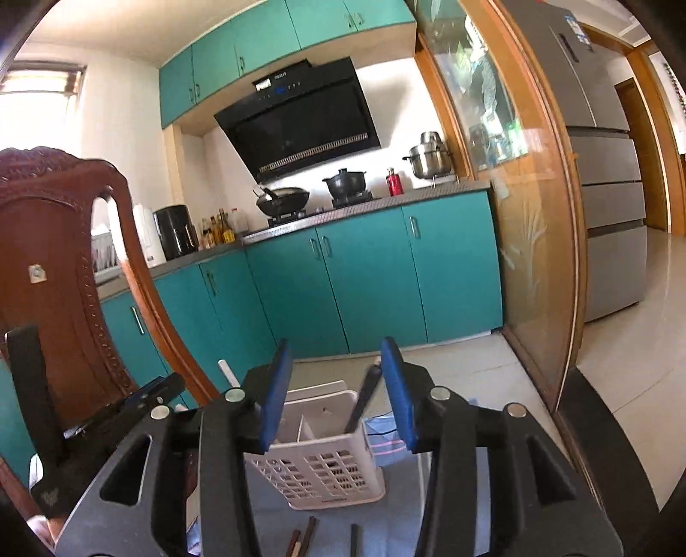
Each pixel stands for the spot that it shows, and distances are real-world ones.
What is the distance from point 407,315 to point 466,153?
37.74 inches

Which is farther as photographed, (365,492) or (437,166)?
(437,166)

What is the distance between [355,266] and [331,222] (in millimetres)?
233

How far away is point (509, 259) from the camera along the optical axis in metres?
0.99

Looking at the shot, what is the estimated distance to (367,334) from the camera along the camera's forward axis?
1.33 meters

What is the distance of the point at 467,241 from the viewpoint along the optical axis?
1091 mm

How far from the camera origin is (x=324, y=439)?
221 mm

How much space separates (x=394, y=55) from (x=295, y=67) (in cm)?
65.7

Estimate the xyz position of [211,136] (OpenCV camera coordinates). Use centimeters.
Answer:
(-100.7, -111.3, 165.7)

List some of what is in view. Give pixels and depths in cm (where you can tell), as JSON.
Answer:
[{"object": "white perforated utensil basket", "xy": [317, 467], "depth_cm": 23.3}, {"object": "blue-grey cloth", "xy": [386, 527]}, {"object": "dark chopstick", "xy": [365, 399], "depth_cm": 19.4}]

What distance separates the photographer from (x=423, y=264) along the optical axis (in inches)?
45.96

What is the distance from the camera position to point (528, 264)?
2.629 feet

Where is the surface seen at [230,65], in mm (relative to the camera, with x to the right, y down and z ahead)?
(-664, -1298, 1098)

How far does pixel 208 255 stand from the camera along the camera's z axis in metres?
1.05

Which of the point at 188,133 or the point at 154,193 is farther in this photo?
the point at 188,133

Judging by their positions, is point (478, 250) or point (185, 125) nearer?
point (478, 250)

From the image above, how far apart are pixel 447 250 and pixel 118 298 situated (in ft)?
4.28

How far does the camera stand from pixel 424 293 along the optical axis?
1.21 meters
